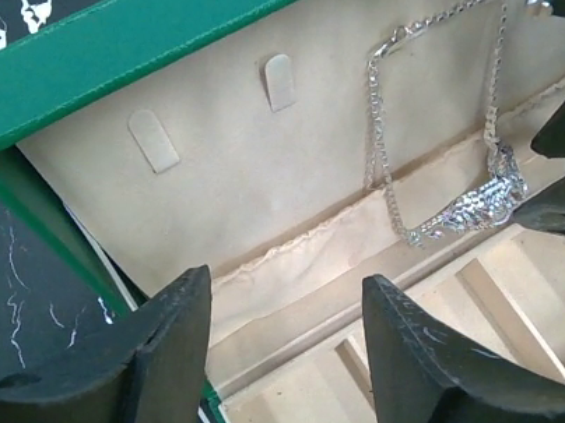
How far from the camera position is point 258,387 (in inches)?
9.56

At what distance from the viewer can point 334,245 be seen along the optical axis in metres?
0.237

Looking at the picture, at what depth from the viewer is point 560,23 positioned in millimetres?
209

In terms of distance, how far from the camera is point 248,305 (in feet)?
0.770

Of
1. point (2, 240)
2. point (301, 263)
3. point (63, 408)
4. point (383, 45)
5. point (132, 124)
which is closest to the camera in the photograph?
point (63, 408)

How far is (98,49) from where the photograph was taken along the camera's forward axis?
0.118 m

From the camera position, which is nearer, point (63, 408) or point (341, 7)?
point (63, 408)

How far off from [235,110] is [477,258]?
0.179 metres

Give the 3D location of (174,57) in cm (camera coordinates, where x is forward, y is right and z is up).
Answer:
(11.6, -2.3, 3.2)

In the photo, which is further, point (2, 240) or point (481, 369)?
point (2, 240)

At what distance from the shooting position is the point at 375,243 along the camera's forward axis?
250 mm

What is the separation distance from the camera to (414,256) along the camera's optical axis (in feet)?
0.857

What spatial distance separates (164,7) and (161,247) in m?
0.088

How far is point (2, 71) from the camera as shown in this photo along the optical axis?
0.118 m

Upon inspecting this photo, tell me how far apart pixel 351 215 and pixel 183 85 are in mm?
105

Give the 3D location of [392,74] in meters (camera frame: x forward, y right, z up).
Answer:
(0.182, 0.037, 0.046)

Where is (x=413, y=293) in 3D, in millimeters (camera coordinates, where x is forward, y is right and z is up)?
(254, 61, -39)

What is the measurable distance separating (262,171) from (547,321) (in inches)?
8.18

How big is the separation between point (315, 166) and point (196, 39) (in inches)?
3.54

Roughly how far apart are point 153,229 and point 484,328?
8.14 inches

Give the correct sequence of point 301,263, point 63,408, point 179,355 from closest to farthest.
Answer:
point 63,408 → point 179,355 → point 301,263

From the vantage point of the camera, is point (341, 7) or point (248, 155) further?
point (248, 155)

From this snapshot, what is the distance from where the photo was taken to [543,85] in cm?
23.5
